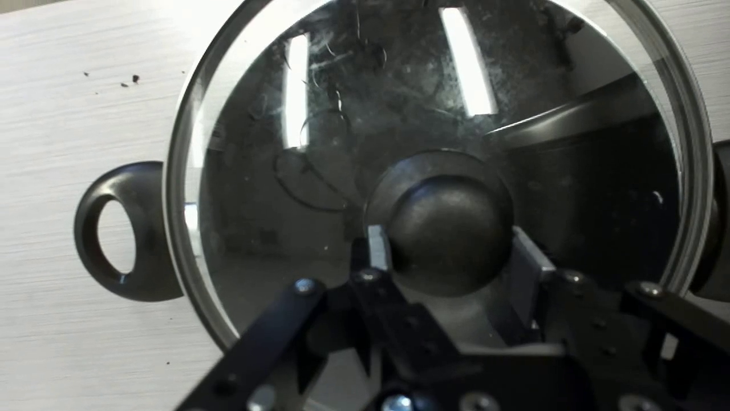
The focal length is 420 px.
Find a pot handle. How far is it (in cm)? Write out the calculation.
Location: (130, 184)
Edge pixels: (113, 169), (133, 299)
Span in the image = sqrt((133 - 113)^2 + (299 - 169)^2) = 132 px
Actual span: about 7.4 cm
Distance from the camera = focal length * actual span / span in the image = 420 * 7.4 / 132 = 23.5 cm
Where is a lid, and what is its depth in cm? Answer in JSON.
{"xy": [447, 120], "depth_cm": 19.7}
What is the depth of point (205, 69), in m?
0.200
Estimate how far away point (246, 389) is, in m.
0.083
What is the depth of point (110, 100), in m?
0.333
